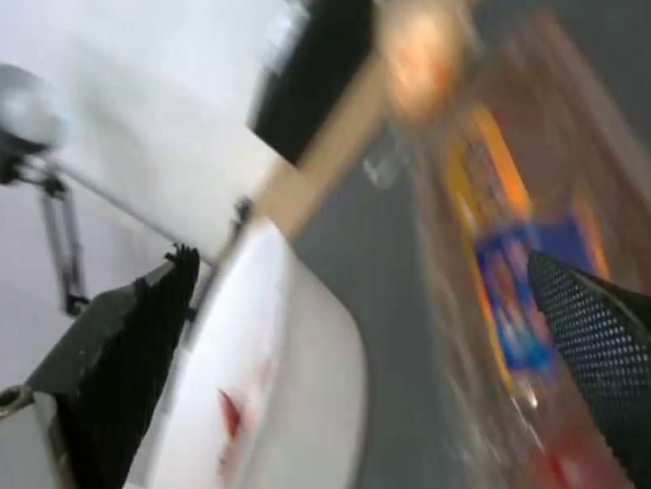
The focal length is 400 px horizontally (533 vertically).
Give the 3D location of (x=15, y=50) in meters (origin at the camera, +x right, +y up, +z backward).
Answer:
(-0.555, 0.261, -0.722)

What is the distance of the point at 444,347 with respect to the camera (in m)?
0.253

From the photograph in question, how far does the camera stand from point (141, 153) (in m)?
0.836

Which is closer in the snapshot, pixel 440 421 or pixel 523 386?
pixel 523 386

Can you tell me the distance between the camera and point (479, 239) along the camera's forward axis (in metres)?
0.259

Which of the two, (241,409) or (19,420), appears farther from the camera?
(241,409)

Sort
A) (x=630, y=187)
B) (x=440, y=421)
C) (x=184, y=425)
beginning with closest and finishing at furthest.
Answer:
1. (x=630, y=187)
2. (x=440, y=421)
3. (x=184, y=425)

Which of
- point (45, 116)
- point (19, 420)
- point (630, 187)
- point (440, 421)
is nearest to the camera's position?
point (19, 420)

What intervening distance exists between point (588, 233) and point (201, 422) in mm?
357

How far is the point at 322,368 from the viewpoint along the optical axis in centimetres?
26.0

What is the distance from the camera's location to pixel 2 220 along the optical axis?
0.919 m

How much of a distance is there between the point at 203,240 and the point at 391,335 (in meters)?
0.757

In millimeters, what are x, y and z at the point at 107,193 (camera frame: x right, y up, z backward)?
(-493, 87, -904)

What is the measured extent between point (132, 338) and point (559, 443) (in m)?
0.178

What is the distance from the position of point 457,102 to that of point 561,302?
0.252 metres

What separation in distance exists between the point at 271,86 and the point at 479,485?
0.528m

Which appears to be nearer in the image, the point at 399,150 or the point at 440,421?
the point at 440,421

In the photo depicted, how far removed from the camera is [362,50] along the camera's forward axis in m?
0.550

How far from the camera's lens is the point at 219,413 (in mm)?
407

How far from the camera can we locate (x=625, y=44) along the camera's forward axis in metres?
0.220

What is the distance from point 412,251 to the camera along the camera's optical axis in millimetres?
318

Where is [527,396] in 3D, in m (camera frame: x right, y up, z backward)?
(0.101, -0.057, -0.193)

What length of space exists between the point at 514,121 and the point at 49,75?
819mm
